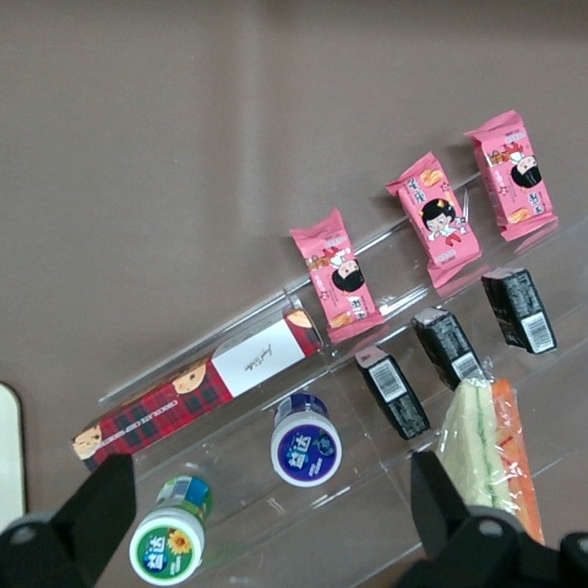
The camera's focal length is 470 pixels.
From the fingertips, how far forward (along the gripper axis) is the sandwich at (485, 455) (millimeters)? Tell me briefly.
About 171 mm, forward only.
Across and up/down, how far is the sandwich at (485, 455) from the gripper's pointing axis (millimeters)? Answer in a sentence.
Move 136 mm right and 83 mm down.
